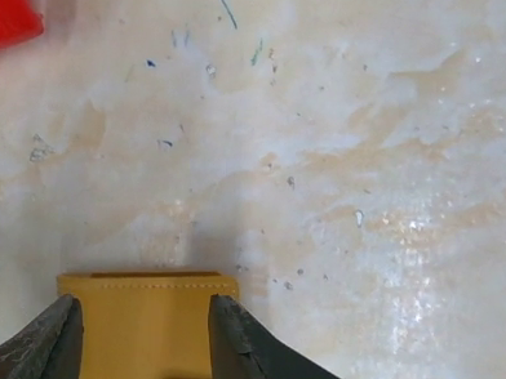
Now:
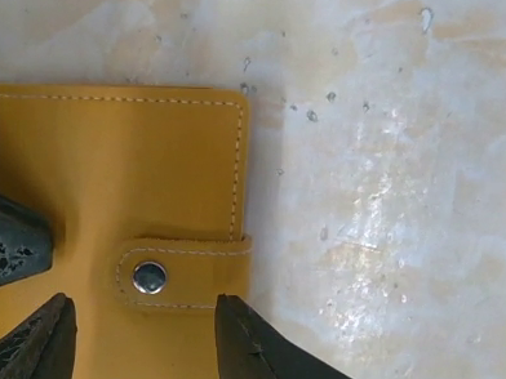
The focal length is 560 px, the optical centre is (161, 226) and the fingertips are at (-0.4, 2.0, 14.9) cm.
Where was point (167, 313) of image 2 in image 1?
out of view
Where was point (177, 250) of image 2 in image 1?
out of view
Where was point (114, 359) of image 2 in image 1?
out of view
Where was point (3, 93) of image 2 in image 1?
[70, 284]
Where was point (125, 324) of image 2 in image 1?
out of view
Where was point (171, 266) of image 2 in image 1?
out of view
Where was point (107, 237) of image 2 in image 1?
out of view
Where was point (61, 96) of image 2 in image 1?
[109, 284]
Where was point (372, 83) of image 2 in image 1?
[327, 261]
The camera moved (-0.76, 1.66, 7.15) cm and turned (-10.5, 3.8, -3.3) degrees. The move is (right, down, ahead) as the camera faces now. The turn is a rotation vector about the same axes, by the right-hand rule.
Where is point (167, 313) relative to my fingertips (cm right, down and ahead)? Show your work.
In image 1: out of view, so can't triangulate
Depth by eye ~ 16.3 cm
Right of the camera = (x - centre x) * depth / focal length = (167 - 161) * 16.3 / 560 = 0.2 cm
Down from the camera = (y - centre y) * depth / focal length = (313 - 226) * 16.3 / 560 = 2.5 cm
Offset = (right, down, depth) - fingertips = (0.2, 2.5, 16.3) - (-0.4, 2.0, 14.9) = (0.6, 0.5, 1.4) cm
Between the fingers? maybe
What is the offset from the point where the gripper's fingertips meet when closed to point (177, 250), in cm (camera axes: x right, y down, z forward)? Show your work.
In image 1: out of view, so can't triangulate
Depth by eye ~ 15.7 cm
Right of the camera = (x - centre x) * depth / focal length = (177 - 161) * 15.7 / 560 = 0.4 cm
Down from the camera = (y - centre y) * depth / focal length = (250 - 226) * 15.7 / 560 = 0.7 cm
Offset = (right, down, depth) - fingertips = (0.4, 0.7, 15.7) - (-0.4, 2.0, 14.9) = (0.8, -1.3, 0.8) cm
Between the fingers? no
